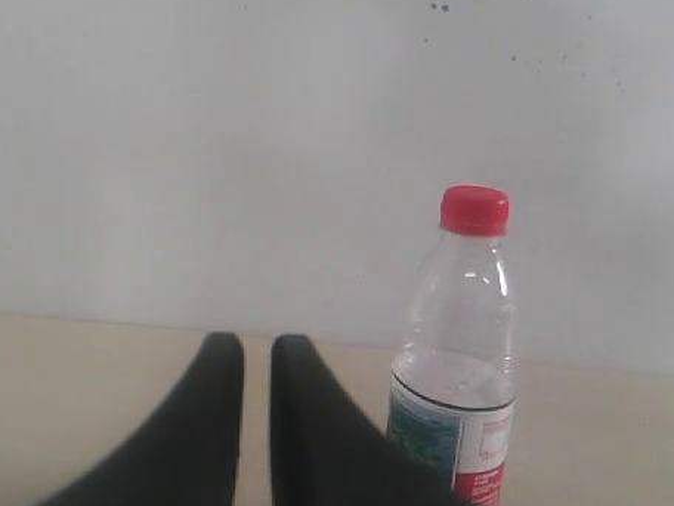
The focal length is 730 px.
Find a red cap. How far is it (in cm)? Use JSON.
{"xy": [470, 209], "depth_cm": 36.9}
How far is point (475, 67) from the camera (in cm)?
64.1
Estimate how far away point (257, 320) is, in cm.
72.1
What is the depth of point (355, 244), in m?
0.690
